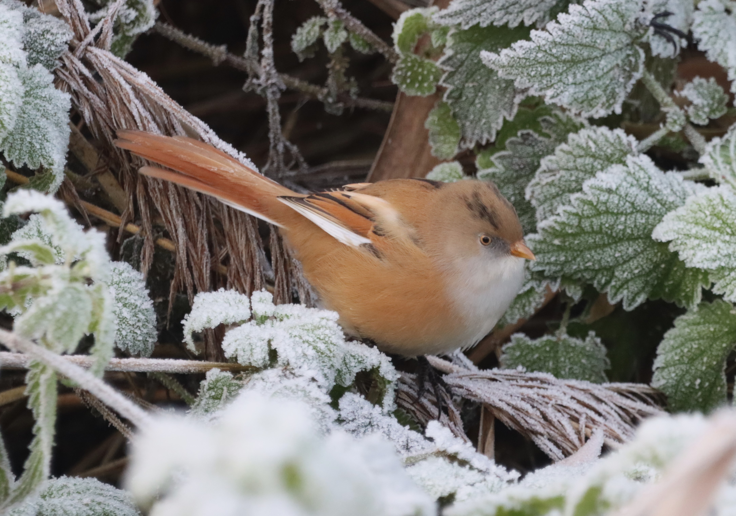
What's the z-distance of the spot at (150, 156) from the camera, in m?
roughly 0.304 metres
Between the thin twig near (250, 68) and the small tan bird, which is further from where the shot was taken?
the thin twig
Pick the farther one: the spot at (54, 320) or the spot at (417, 340).
the spot at (417, 340)
